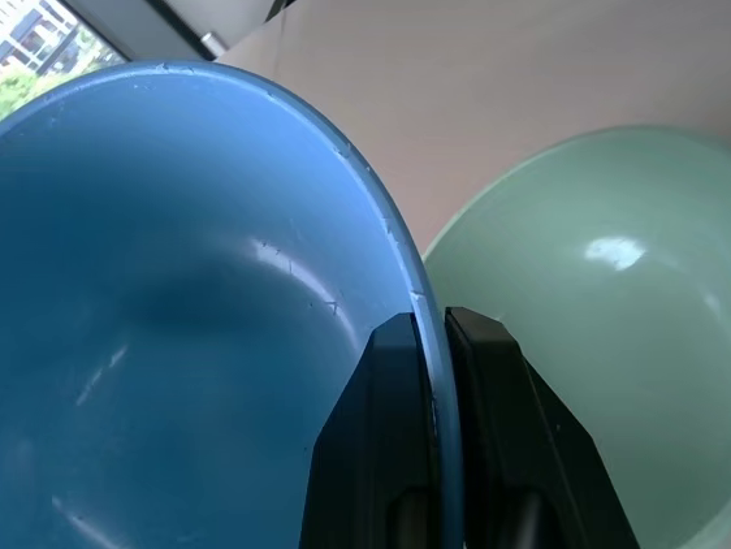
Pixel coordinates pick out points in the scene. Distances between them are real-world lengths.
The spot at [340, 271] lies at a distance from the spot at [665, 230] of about 150 mm.
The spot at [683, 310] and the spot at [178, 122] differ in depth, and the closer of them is the spot at [178, 122].
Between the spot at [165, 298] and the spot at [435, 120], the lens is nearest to the spot at [165, 298].
